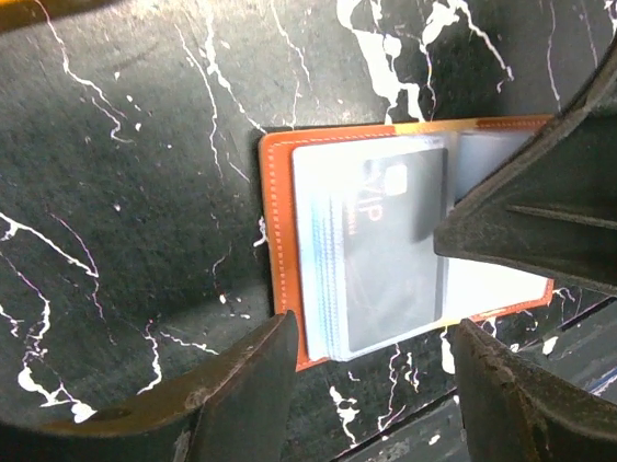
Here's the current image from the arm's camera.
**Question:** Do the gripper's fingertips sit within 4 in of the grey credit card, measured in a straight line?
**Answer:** yes

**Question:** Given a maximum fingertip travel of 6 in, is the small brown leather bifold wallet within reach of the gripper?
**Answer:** yes

